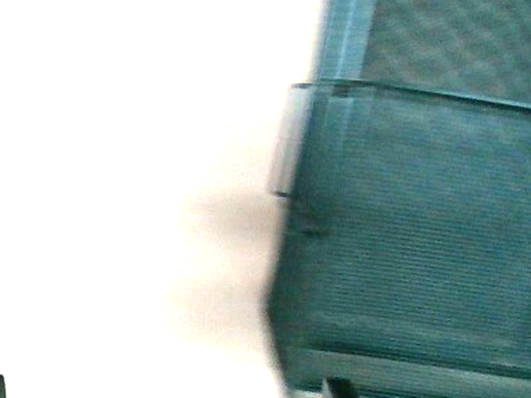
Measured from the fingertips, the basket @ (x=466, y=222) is 35.3 cm away.
